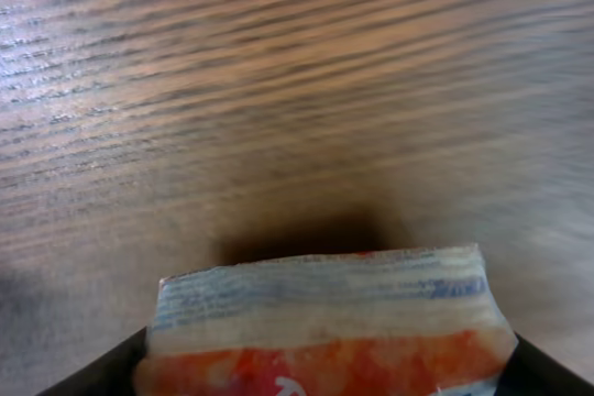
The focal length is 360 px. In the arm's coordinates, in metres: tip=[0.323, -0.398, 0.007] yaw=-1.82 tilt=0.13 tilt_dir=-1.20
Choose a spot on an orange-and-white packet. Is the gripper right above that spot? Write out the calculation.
Orange-and-white packet: pixel (325, 319)
Where the gripper would land: (323, 292)
Gap right in the picture ~ -0.003 m
Gap up in the picture ~ 0.020 m (as if seen from straight overhead; perspective puts the point's pixel below the landing spot)
Picture right, in the arm's axes = (cos(yaw), sin(yaw)) = (cos(-1.82), sin(-1.82)) = (-0.247, -0.969)
Picture up, in the arm's axes = (-sin(yaw), cos(yaw)) = (0.969, -0.247)
Move = gap right * picture right + gap up * picture up = -0.003 * (-0.247, -0.969) + 0.020 * (0.969, -0.247) = (0.020, -0.002) m
Target = tip + move = (0.323, -0.398) + (0.020, -0.002) = (0.343, -0.400) m
Length of the move = sqrt(0.020**2 + (-0.002)**2) = 0.02010 m
Lined up (within 0.02 m)? 0.02010 >= 0.02, so no
